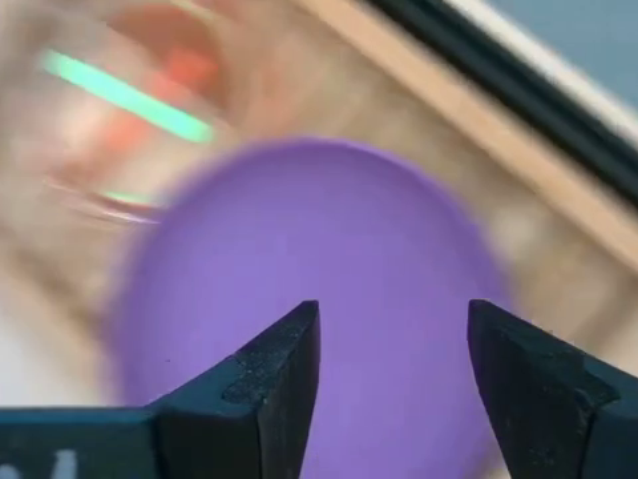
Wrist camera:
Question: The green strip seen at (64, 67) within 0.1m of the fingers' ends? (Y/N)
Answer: N

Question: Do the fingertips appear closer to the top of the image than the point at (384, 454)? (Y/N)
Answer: Y

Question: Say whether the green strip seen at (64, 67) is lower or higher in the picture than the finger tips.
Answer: higher

